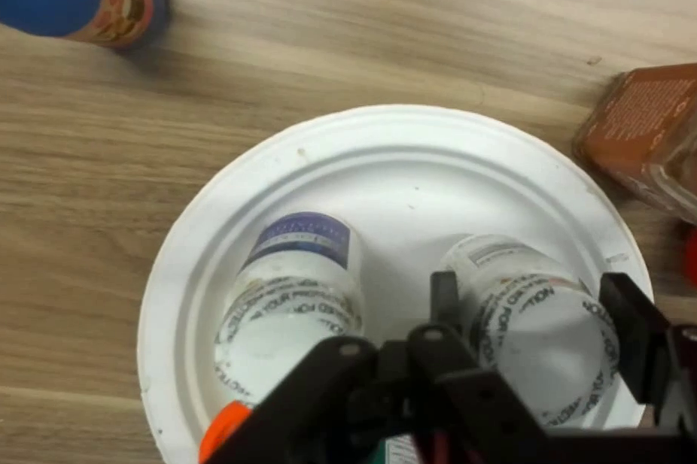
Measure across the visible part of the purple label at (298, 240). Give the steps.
Actual span ≈ 3.4 cm
Edge pixels: (257, 240), (349, 240)
Apparent span = 349 − 257 = 92 px
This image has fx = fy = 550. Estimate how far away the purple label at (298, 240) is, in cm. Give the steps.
Distance from the camera = focal length × actual span ÷ apparent span = 550 × 3.4 ÷ 92 = 20.3 cm
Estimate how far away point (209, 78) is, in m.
0.22
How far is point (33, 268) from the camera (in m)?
0.23
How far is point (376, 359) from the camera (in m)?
0.12
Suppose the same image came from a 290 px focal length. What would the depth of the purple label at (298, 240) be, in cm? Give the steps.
Distance from the camera = focal length × actual span ÷ apparent span = 290 × 3.4 ÷ 92 = 10.7 cm
